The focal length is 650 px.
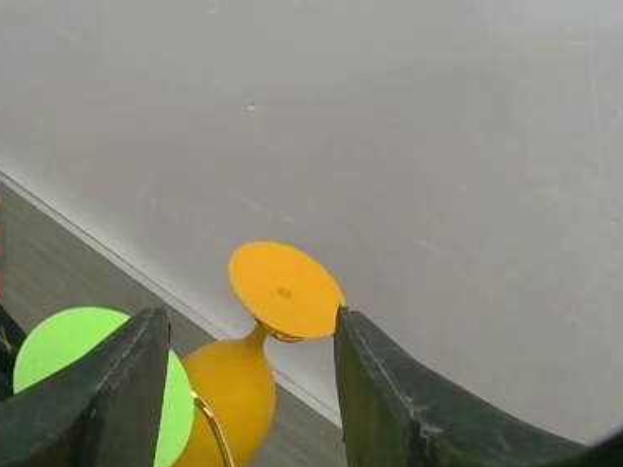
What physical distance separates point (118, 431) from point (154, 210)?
1.938 ft

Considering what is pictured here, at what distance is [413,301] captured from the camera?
23.58 inches

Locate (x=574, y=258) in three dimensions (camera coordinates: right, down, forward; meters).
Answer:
(0.206, 0.020, 0.527)

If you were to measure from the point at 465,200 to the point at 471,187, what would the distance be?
0.042 feet

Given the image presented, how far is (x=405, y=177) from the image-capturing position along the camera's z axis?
0.55 m

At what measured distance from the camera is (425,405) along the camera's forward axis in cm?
8.9

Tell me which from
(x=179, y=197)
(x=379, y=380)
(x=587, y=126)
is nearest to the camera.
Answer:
(x=379, y=380)

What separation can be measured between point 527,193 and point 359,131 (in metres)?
0.14

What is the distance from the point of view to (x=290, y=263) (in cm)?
40.7

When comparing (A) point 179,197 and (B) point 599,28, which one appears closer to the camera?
(B) point 599,28

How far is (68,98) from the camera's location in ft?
2.12

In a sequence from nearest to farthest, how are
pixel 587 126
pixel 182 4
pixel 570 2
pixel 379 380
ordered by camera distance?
pixel 379 380 → pixel 570 2 → pixel 587 126 → pixel 182 4

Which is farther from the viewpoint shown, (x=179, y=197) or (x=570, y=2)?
(x=179, y=197)

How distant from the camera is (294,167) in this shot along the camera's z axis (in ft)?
1.92

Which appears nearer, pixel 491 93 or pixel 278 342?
pixel 491 93

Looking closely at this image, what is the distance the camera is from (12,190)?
69.7 cm

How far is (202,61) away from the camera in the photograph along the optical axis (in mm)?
575

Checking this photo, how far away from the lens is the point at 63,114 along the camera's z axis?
0.66m

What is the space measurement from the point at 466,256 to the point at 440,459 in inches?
20.06

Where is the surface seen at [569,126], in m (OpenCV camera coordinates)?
(0.186, -0.078, 0.488)

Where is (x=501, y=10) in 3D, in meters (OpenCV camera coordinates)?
(0.134, -0.158, 0.472)

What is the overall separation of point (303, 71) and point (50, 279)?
0.32 m

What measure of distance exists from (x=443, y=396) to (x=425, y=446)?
0.02 meters
